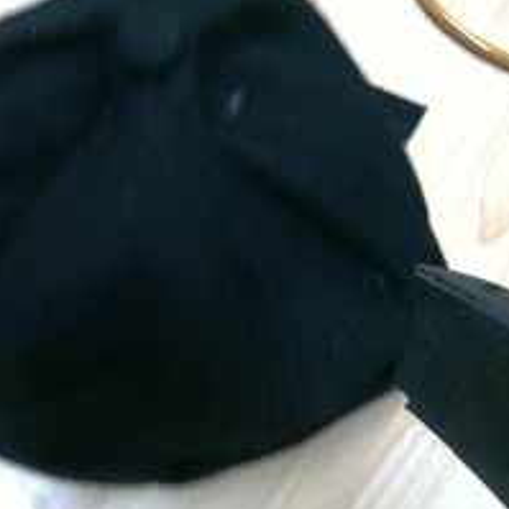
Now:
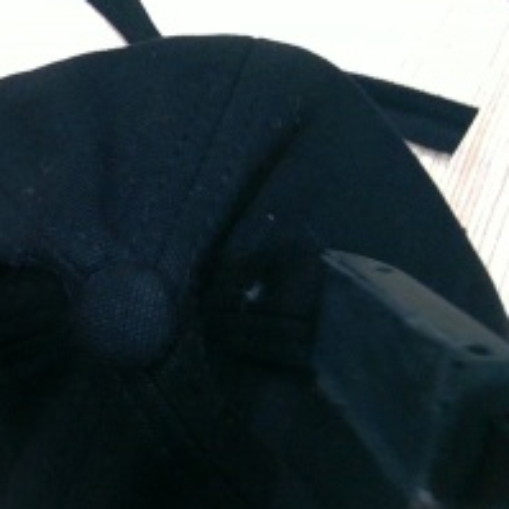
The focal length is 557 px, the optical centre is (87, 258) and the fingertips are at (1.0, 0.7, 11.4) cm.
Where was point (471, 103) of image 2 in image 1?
[422, 105]
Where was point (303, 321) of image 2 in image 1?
[272, 132]
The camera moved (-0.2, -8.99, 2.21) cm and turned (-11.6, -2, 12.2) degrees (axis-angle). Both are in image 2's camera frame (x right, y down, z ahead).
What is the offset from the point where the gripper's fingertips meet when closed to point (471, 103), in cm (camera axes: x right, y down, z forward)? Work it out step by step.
In image 1: (422, 105)
Lens distortion: small
Without the rotation = (422, 105) rotated by (11.6, 2, -12.2) degrees = (426, -111)
Shift in y = -111 − 103 = -214 px
Pixels from centre = -111 − 258 = -369 px
Depth = (focal length × move down − pixels from centre × move ahead) / shift = (557 × (-8.99) − (-369) × 2.21) / (-214) = (-5007.43 − (-815.49)) / (-214) = -4191.94 / (-214) = 19.6 cm
Right of the camera ≈ 13.7 cm
Down from the camera ≈ -5.5 cm
From the fingertips = (right, down, depth) − fingertips = (13.7, -5.5, 19.6) − (1.0, 0.7, 11.4) = (12.7, -6.2, 8.2) cm
Between the fingers? no
